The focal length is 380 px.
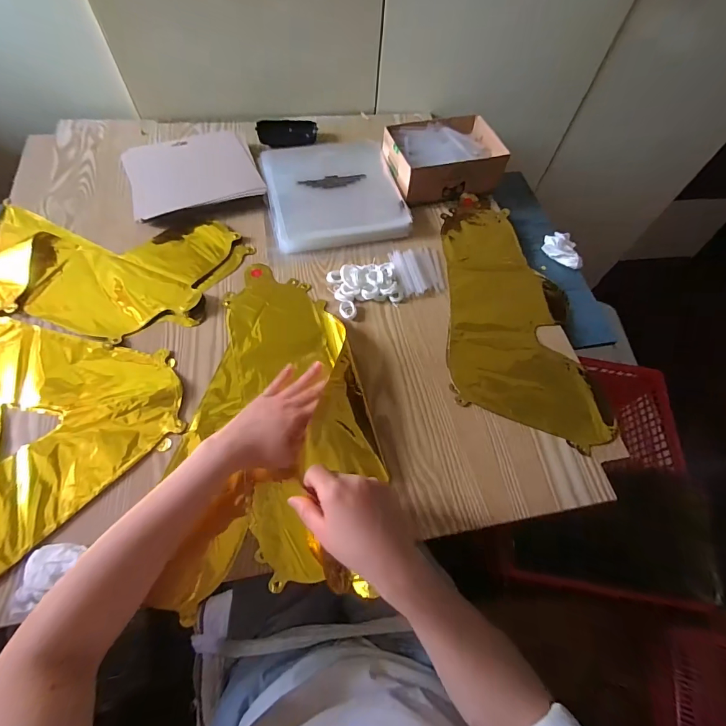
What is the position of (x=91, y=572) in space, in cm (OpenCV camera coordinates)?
(-22.1, 17.0, 30.8)

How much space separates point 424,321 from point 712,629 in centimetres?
65.8

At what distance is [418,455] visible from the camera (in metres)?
0.450

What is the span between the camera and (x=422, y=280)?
571 millimetres

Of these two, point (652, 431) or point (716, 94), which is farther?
point (716, 94)

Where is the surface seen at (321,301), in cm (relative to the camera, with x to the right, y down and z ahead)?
(-6.0, -8.9, 54.9)

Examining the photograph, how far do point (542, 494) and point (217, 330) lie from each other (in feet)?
1.505

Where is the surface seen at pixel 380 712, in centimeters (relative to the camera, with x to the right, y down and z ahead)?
(1.4, 28.4, 30.6)

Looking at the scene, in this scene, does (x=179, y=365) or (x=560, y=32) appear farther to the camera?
(x=560, y=32)

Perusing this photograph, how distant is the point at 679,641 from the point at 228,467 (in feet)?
2.532

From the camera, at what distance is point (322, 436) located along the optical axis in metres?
0.403

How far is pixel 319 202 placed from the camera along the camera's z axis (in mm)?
626

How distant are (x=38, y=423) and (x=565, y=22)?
1.123 metres

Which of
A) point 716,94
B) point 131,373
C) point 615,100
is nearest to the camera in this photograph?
point 131,373

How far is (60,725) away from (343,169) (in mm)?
736

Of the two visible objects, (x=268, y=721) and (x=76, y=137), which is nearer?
(x=268, y=721)

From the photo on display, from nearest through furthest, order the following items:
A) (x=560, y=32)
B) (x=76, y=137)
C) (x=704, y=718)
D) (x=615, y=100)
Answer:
(x=704, y=718), (x=76, y=137), (x=560, y=32), (x=615, y=100)

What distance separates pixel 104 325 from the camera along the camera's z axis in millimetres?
508

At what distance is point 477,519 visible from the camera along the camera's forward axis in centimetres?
41.8

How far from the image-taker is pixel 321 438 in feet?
1.317

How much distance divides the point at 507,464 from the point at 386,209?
433 mm

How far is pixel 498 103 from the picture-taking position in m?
0.868

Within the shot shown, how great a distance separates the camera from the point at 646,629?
65.8cm
